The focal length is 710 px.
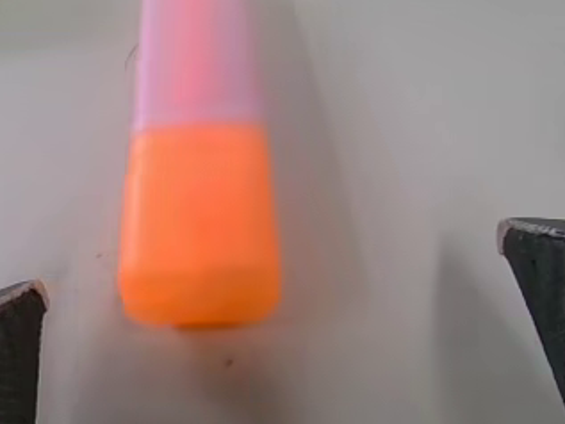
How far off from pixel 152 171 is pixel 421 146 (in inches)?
2.40

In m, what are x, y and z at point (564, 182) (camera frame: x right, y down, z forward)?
(0.057, -0.006, 0.153)

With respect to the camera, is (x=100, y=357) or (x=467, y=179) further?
(x=467, y=179)

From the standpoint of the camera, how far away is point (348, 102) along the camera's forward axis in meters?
0.161

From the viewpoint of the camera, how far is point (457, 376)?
4.61 inches

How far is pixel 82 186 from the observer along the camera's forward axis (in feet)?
0.440

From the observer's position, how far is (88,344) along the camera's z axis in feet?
0.367

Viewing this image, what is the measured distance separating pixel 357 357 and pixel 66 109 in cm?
8.1

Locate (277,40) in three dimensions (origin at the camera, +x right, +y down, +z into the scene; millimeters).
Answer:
(-2, -41, 173)

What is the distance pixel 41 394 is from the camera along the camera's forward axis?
0.105 metres

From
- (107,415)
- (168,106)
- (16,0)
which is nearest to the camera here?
(107,415)

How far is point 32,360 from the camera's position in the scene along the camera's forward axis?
3.90 inches

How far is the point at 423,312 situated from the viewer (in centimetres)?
12.5

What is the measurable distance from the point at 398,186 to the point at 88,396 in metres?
0.074

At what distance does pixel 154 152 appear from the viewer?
12.5cm

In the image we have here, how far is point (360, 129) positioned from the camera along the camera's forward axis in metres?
0.155

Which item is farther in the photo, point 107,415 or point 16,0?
point 16,0

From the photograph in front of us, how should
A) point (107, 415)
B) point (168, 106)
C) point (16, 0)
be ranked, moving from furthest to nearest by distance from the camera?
point (16, 0)
point (168, 106)
point (107, 415)

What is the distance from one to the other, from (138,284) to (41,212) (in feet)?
0.104

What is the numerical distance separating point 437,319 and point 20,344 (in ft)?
0.230

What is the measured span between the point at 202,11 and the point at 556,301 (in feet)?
0.320

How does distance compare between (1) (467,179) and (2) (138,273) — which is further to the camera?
(1) (467,179)

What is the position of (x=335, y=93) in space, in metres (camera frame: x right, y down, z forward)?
(0.011, -0.026, 0.162)
